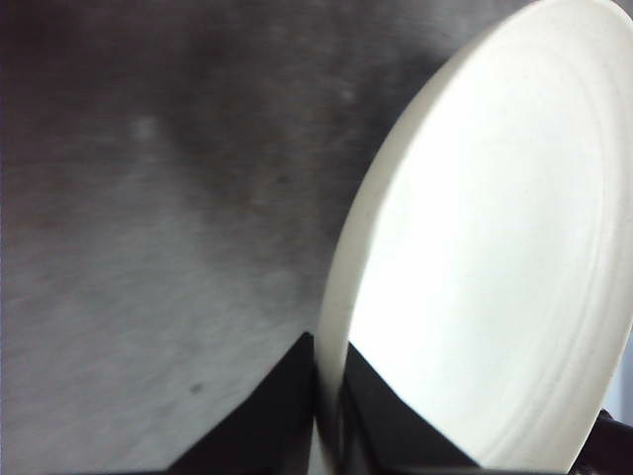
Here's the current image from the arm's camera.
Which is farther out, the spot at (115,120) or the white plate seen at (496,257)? The spot at (115,120)
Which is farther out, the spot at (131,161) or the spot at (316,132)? The spot at (316,132)
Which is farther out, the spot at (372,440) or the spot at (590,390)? The spot at (590,390)
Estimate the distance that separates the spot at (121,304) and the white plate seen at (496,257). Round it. About 7 in
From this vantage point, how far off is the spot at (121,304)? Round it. About 9 in
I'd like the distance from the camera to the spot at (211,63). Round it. About 9 in
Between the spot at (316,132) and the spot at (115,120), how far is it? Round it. About 4 in
